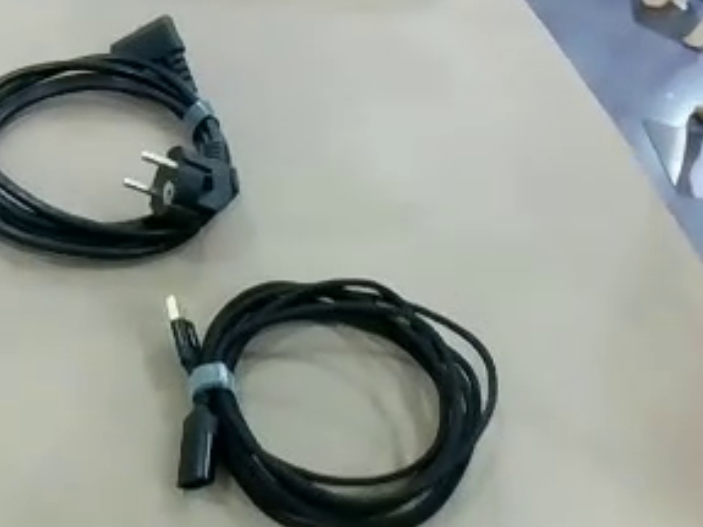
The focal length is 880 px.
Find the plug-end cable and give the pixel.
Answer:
(98, 150)

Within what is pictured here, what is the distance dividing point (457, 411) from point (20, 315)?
0.208 meters

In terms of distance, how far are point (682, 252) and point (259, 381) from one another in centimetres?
31.1

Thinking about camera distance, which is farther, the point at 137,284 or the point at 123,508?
the point at 137,284

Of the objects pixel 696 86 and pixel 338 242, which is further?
pixel 696 86

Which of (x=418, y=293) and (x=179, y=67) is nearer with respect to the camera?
(x=418, y=293)

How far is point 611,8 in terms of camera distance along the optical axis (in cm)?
287.5

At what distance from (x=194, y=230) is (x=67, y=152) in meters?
0.094

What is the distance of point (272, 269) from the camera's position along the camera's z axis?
0.452 m

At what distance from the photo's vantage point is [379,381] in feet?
1.388

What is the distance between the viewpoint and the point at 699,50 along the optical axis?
2.870 m

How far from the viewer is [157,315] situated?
16.27 inches

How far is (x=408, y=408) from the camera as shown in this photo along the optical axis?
0.417 metres

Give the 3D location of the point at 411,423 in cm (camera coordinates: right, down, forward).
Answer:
(2.9, 7.5, 41.2)

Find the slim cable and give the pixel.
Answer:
[335, 408]

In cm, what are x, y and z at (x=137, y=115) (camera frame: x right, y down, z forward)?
(-12.3, -8.9, 50.4)

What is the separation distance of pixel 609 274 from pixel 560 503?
0.171 meters

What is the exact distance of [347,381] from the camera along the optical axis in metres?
0.418

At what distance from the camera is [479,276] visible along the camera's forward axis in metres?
0.488
